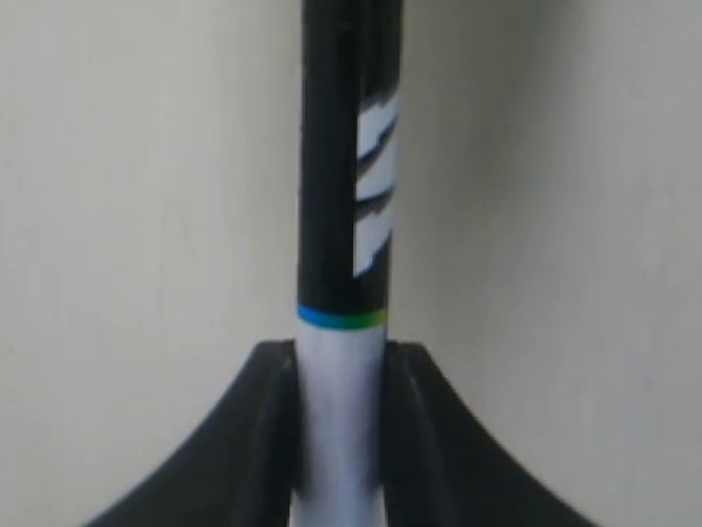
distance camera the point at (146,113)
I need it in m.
0.170 m

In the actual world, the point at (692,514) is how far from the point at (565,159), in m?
0.069 m

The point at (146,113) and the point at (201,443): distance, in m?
0.108 m

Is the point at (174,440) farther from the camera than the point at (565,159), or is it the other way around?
The point at (174,440)

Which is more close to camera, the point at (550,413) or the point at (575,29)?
The point at (575,29)

